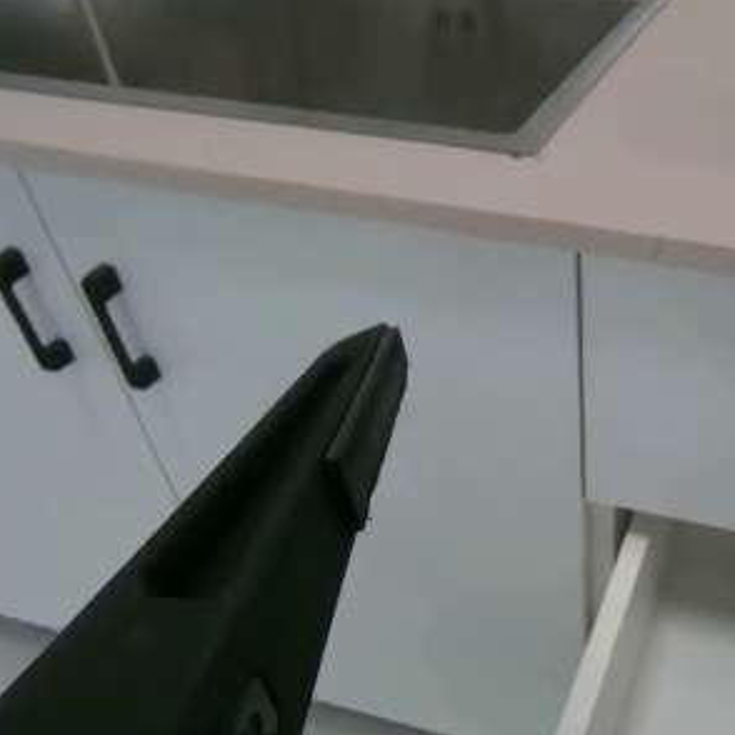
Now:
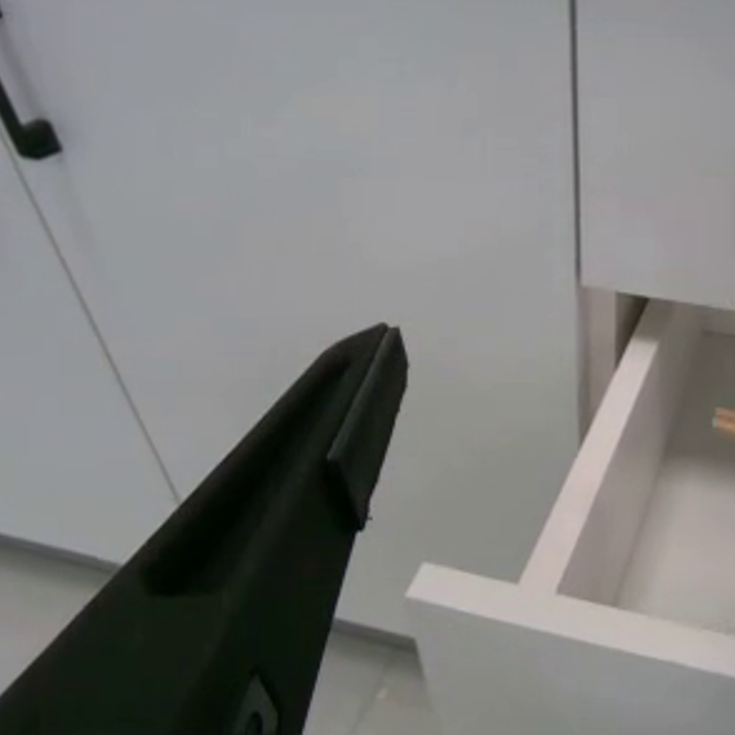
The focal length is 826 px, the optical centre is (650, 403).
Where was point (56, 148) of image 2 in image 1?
[157, 377]
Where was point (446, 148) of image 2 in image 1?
[479, 405]
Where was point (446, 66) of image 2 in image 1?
[480, 354]
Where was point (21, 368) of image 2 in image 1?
[111, 520]
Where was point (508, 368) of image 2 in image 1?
[526, 551]
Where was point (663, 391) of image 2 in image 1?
[653, 564]
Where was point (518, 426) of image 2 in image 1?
[534, 591]
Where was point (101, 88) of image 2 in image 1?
[199, 342]
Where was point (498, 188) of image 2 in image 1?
[520, 434]
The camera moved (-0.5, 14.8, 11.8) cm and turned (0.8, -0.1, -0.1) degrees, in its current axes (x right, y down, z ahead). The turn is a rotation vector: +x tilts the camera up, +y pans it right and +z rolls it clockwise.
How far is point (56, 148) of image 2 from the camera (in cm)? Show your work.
In image 1: (157, 377)
Lens distortion: small
Without the rotation = (157, 377) rotated by (-0.8, 0.1, 0.1) degrees = (159, 388)
Disparity in y = 388 − 148 = 240 px
Pixels from centre = 388 − 403 = -15 px
Depth = (focal length × move down − pixels from centre × move ahead) ÷ disparity = (826 × 14.8 − (-15) × 11.8) ÷ 240 = (12224.8 − (-177)) ÷ 240 = 12401.8 ÷ 240 = 51.7 cm
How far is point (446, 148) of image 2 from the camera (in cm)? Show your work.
In image 1: (479, 405)
Lens distortion: small
Without the rotation = (479, 405) rotated by (-0.8, 0.1, 0.1) degrees = (480, 416)
Disparity in y = 416 − 148 = 268 px
Pixels from centre = 416 − 403 = 13 px
Depth = (focal length × move down − pixels from centre × move ahead) ÷ disparity = (826 × 14.8 − 13 × 11.8) ÷ 268 = (12224.8 − 153.4) ÷ 268 = 12071.4 ÷ 268 = 45.0 cm
